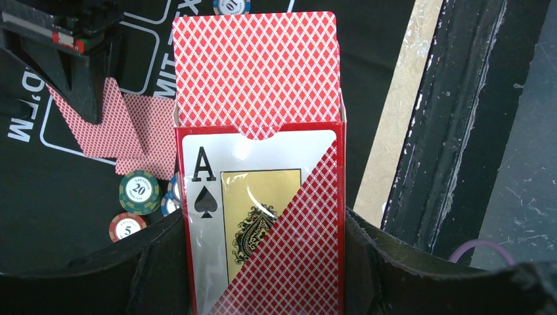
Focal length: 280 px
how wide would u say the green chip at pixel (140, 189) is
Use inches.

1.6 inches.

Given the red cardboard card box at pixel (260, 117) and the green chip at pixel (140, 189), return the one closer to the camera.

The red cardboard card box.

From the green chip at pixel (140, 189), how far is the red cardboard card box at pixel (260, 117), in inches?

9.0 inches.

